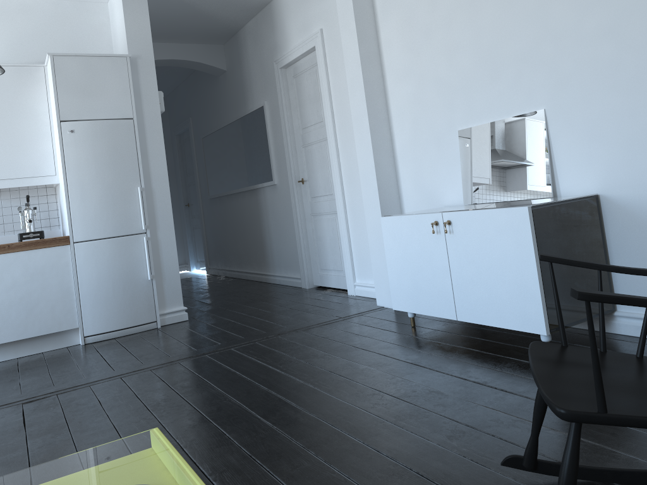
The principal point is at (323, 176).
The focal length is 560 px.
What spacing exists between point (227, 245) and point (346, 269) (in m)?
3.20

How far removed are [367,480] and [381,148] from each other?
2881mm

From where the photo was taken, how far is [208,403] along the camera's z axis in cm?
264

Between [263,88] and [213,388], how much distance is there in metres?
4.08

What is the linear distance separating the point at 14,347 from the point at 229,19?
4.00 meters

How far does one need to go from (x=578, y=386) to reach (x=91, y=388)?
278cm

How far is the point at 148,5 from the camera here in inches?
224

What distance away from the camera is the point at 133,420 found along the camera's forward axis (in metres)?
2.55

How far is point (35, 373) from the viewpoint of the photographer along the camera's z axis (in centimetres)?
368

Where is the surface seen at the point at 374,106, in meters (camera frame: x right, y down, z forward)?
(0.40, -0.55, 4.36)

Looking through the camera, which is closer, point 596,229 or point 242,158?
point 242,158

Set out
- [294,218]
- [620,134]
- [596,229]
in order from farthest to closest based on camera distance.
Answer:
1. [596,229]
2. [294,218]
3. [620,134]

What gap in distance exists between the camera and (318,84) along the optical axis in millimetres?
5423

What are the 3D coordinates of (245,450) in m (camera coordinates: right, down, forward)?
(-0.29, 1.02, 2.07)

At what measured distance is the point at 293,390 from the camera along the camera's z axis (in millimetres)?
2670

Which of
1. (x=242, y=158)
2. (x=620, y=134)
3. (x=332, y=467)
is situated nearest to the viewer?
(x=332, y=467)

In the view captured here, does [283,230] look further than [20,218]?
Yes

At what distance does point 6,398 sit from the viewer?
3.19 meters

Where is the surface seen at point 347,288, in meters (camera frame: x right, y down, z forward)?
(0.23, 1.07, 5.29)

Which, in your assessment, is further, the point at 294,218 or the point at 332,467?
the point at 294,218

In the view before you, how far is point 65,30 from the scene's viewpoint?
5268 millimetres

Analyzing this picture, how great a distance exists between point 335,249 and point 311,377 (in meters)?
2.60

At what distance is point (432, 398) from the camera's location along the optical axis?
2.34 metres
